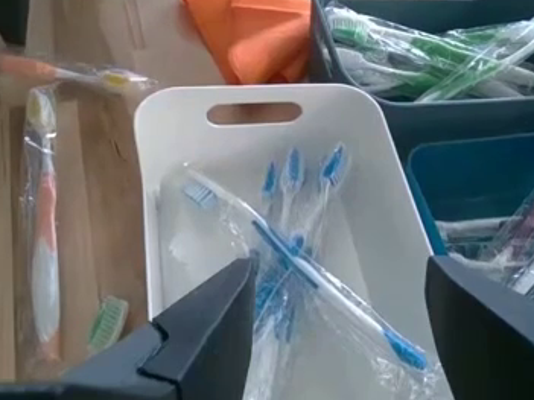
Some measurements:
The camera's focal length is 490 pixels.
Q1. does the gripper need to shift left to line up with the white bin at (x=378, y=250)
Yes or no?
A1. no

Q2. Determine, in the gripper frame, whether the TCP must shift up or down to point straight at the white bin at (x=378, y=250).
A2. down

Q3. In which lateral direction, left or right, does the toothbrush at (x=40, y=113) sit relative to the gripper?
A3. left

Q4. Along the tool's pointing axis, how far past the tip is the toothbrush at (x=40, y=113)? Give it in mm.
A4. roughly 238 mm

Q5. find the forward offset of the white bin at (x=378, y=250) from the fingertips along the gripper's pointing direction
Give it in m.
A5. roughly 0.16 m

